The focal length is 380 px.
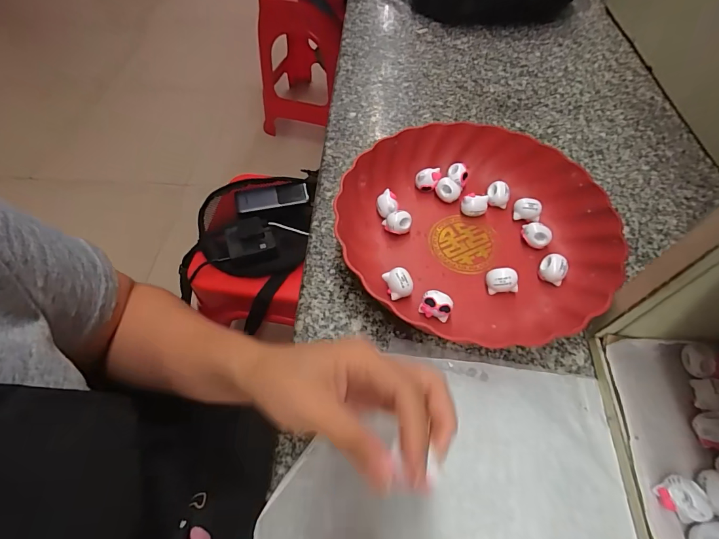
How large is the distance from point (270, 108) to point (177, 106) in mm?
814

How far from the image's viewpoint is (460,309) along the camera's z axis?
12.83 inches

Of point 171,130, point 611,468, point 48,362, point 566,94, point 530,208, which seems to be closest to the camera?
point 48,362

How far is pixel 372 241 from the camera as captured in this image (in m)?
0.367

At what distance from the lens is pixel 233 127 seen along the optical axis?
199.5cm

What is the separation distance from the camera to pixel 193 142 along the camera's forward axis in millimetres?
2088

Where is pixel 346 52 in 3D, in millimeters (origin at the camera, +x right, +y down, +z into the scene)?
(-20, -330, 575)

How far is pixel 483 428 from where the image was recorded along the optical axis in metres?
0.275

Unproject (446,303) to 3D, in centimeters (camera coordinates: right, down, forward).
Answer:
(7.1, 2.8, 31.0)

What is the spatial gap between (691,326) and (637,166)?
0.244 metres

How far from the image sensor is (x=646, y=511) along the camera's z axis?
0.785ft

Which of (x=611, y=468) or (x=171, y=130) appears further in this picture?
(x=171, y=130)

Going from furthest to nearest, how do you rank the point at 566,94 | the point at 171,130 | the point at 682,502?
1. the point at 171,130
2. the point at 566,94
3. the point at 682,502

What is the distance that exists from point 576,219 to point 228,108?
2042mm

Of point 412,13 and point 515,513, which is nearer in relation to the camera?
point 515,513

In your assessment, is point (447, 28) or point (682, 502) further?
point (447, 28)

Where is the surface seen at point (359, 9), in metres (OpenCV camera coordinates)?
(-0.001, -0.449, 0.653)

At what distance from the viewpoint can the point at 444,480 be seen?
0.259m

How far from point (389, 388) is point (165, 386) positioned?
0.179 meters

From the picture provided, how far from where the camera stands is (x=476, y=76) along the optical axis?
537mm

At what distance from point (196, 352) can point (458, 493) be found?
199mm

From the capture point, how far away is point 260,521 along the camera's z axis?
246 mm
